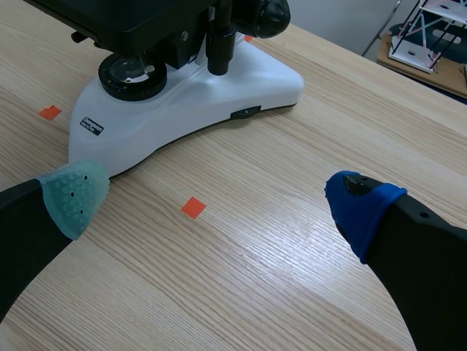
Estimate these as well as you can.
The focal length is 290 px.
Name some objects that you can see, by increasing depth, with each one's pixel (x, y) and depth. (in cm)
1. orange tape square: [193, 207], 30.4 cm
2. orange tape square: [49, 113], 34.1 cm
3. white metal rack: [422, 58], 113.0 cm

